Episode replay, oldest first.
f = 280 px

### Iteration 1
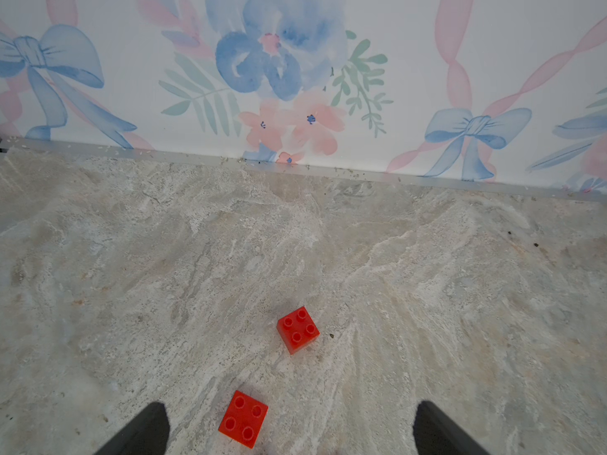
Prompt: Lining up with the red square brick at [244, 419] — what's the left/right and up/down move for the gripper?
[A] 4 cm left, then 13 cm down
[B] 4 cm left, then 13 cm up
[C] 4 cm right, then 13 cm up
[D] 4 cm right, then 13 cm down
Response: A

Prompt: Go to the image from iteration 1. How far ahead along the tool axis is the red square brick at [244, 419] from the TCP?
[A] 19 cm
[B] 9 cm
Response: B


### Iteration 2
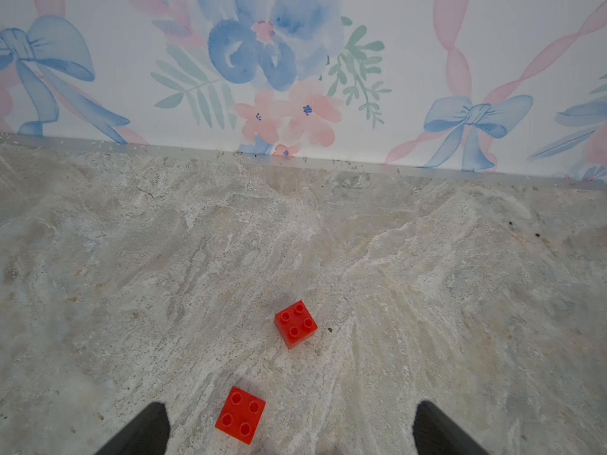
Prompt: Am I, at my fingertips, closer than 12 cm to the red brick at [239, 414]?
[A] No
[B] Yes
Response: A


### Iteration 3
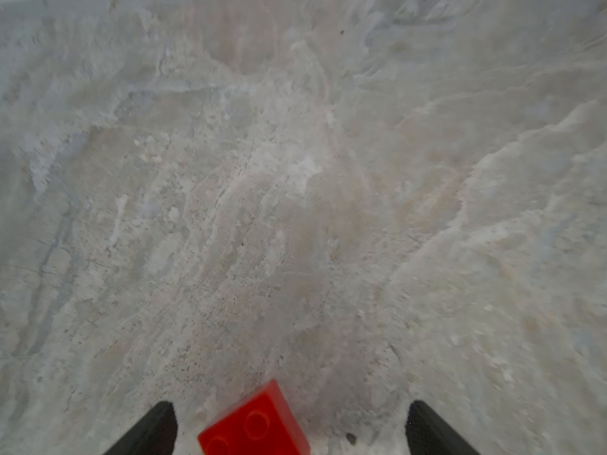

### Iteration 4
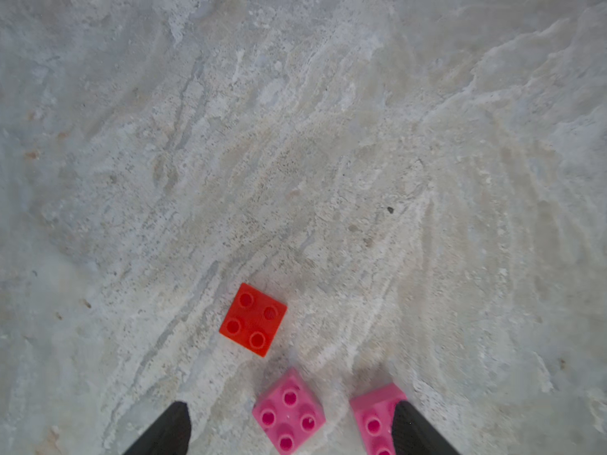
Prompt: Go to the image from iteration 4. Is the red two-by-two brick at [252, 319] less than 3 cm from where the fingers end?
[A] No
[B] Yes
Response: A

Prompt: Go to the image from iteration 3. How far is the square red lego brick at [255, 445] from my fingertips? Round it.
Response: 2 cm

